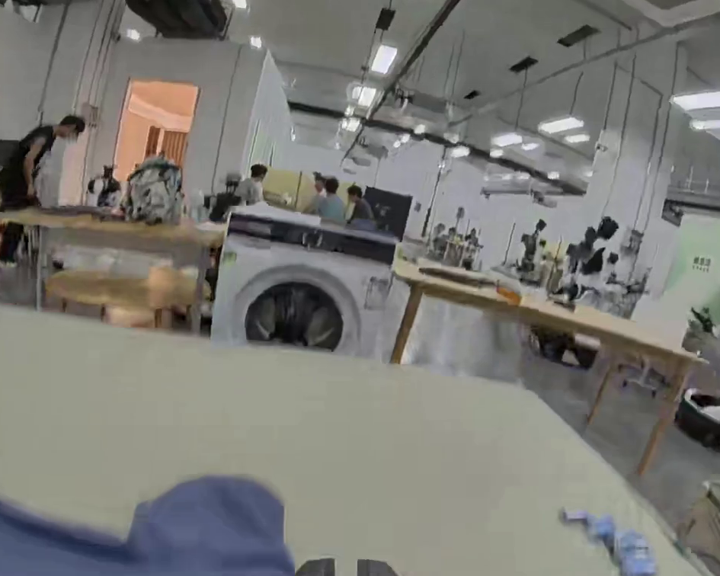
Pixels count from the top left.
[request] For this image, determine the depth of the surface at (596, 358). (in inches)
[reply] Around 155.8 inches.
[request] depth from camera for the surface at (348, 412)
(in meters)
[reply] Around 0.753 meters.
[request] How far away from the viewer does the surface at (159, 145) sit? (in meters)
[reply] Around 6.182 meters.
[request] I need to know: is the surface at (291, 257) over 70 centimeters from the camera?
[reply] Yep.
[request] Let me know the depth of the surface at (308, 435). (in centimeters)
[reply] Around 64.4 centimeters.
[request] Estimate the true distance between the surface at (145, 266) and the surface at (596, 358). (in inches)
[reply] Around 159.5 inches.
